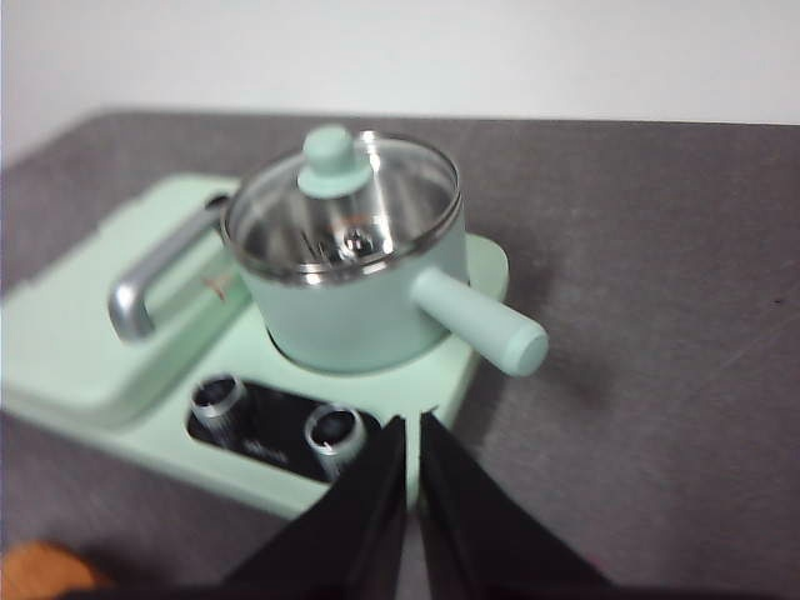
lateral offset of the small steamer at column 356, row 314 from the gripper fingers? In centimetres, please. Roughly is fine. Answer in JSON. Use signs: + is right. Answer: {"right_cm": -3}
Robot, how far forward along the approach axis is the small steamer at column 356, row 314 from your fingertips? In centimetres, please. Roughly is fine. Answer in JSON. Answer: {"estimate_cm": 21}
